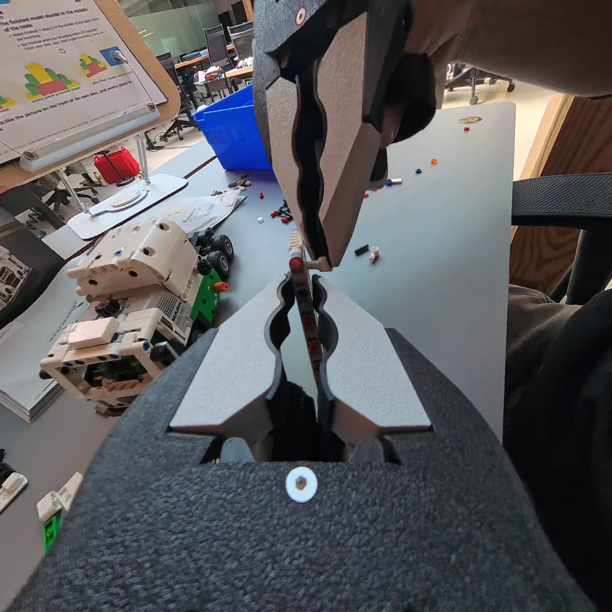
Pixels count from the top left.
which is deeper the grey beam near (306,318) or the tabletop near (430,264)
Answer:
tabletop
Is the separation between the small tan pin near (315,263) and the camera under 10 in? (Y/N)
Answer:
Y
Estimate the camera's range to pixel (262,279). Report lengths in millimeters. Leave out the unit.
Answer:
283
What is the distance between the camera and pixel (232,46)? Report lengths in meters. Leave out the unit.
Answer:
4.405
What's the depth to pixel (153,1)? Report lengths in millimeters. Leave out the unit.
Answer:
4992
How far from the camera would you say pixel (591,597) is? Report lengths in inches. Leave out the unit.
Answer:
5.9
